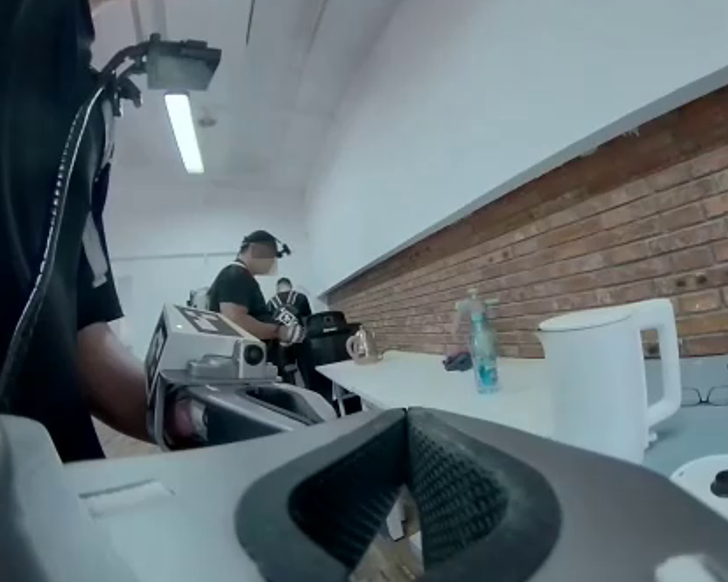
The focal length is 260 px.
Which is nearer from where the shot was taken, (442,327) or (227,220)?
(442,327)

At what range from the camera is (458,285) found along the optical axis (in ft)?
4.24

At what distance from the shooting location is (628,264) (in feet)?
1.77

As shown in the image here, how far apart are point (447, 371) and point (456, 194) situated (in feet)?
2.48

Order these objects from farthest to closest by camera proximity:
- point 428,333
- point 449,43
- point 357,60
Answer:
1. point 357,60
2. point 428,333
3. point 449,43

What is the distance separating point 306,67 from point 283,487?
2.71 metres

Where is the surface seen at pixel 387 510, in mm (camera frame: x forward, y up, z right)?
(89, -87, 6)

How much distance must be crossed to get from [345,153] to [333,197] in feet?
1.67

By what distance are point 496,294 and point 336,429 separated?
44.42 inches

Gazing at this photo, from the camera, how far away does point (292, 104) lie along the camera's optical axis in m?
2.29

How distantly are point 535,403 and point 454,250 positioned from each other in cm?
91.6

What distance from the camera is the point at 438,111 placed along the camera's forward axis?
3.526 ft

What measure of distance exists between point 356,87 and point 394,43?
69.1cm

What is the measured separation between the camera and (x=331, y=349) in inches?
72.55

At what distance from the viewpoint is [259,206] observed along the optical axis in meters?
3.69

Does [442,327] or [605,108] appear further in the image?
[442,327]

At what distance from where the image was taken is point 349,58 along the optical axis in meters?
1.80

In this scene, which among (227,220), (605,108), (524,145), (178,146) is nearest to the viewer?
(605,108)

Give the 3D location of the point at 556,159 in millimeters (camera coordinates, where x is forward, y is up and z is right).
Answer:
(640, 421, 596)

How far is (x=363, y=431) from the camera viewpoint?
0.312 ft

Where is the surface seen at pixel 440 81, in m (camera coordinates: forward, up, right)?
(1.028, 1.015, 0.333)

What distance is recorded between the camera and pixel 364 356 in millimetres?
1600

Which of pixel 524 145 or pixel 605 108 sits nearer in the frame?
pixel 605 108
